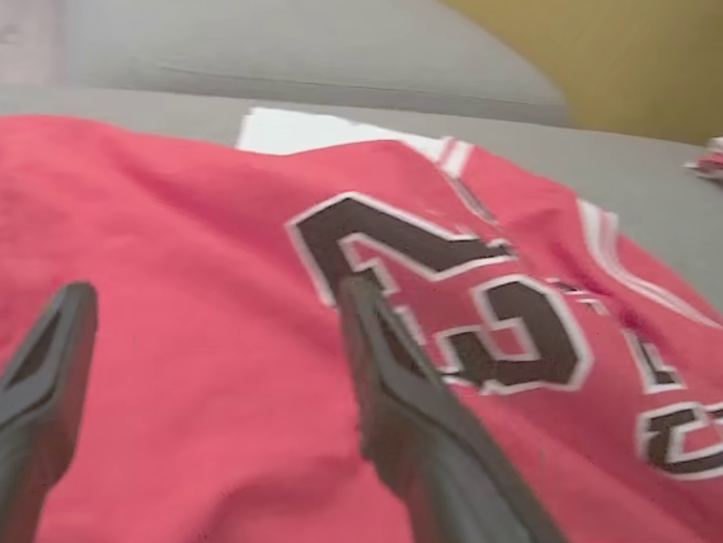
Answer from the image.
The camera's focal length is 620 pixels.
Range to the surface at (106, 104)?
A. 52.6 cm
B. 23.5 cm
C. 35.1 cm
C.
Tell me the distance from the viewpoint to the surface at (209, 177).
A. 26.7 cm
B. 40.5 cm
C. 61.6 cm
A.
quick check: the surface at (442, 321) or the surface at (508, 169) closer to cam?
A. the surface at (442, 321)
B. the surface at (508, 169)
A.
